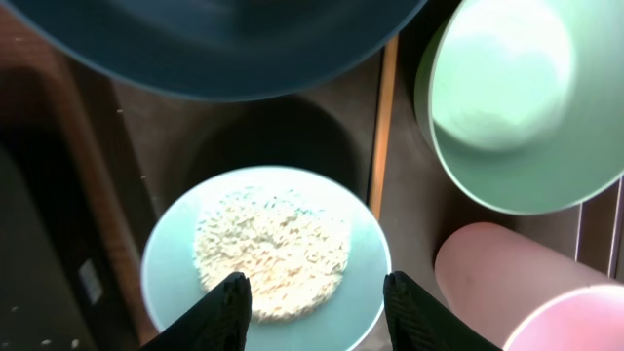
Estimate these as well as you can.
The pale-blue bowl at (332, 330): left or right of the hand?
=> Right
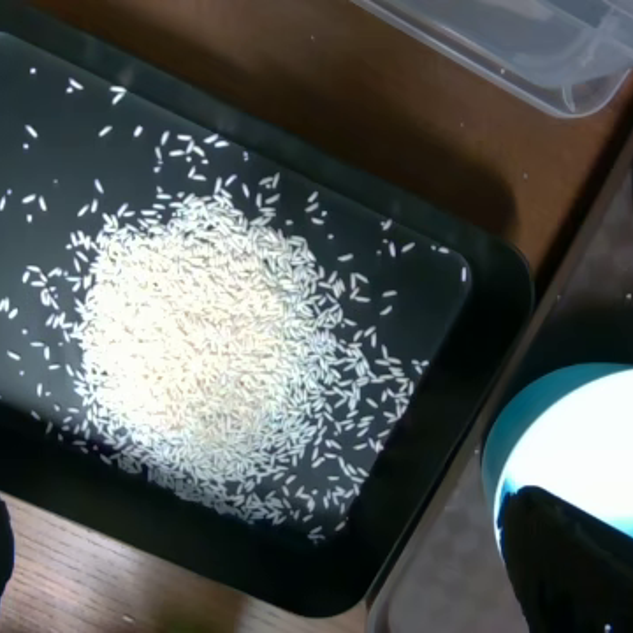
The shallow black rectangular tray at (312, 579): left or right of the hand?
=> Right
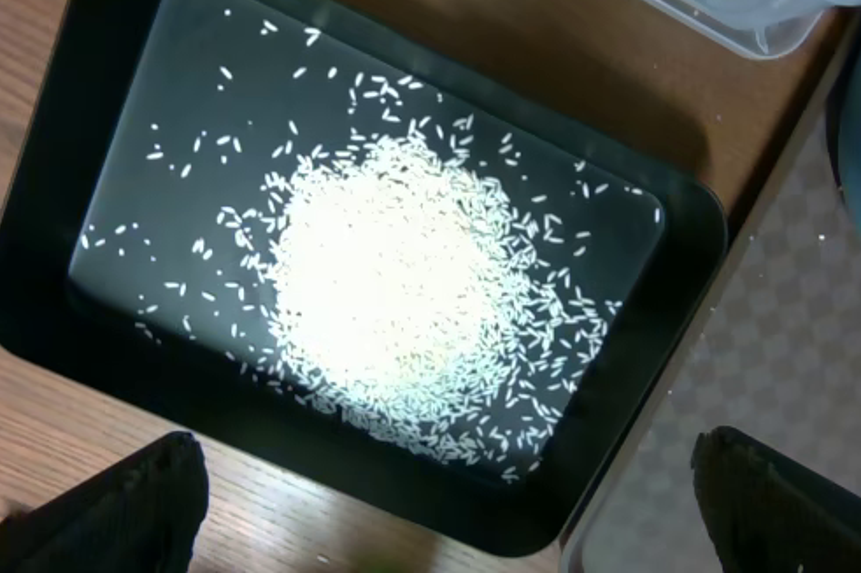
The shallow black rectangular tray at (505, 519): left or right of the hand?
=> Right
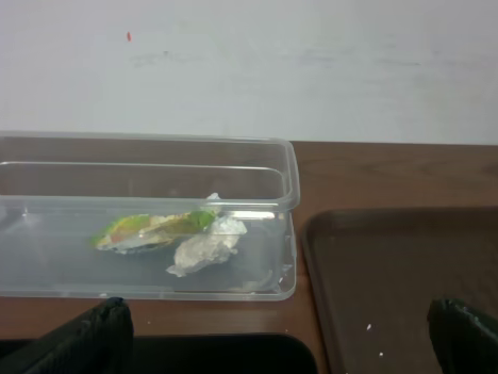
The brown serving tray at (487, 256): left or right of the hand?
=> Right
